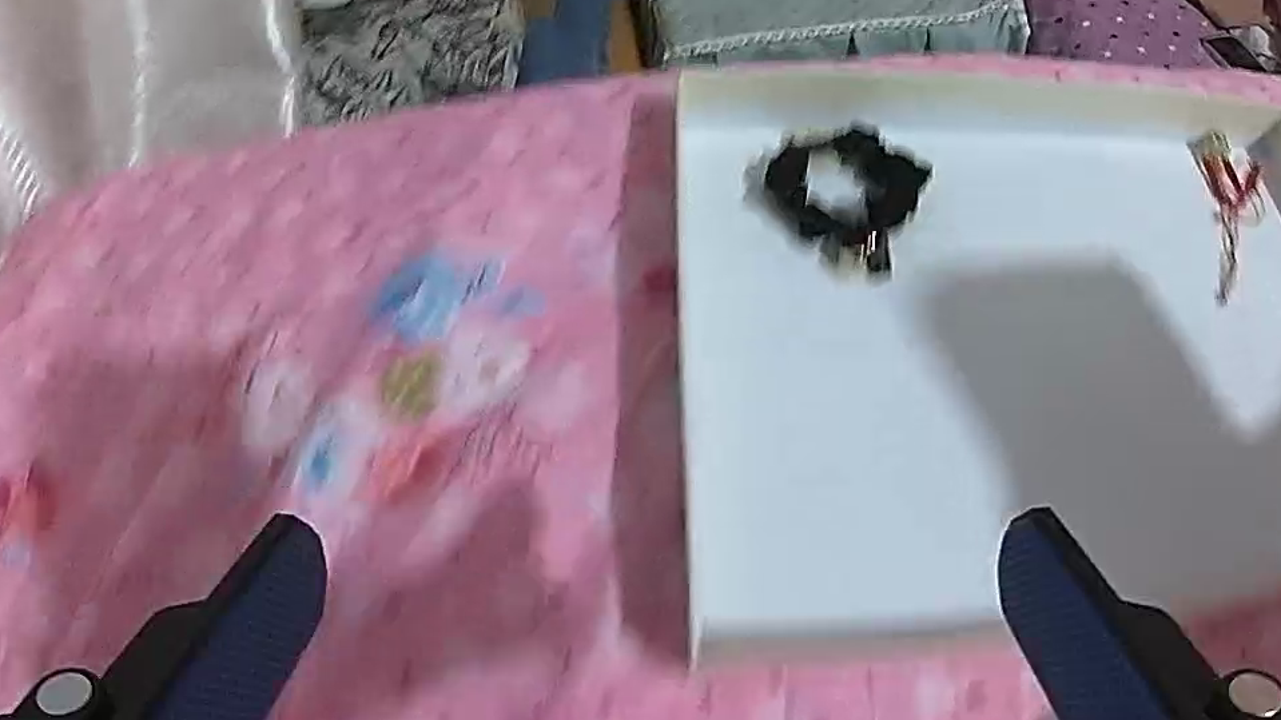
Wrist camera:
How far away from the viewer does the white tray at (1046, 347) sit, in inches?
11.6 inches
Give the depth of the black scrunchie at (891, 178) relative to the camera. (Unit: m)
0.329 metres
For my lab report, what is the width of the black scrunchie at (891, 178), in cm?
5.8 centimetres
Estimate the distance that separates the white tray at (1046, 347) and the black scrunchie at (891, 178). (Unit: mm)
94 millimetres
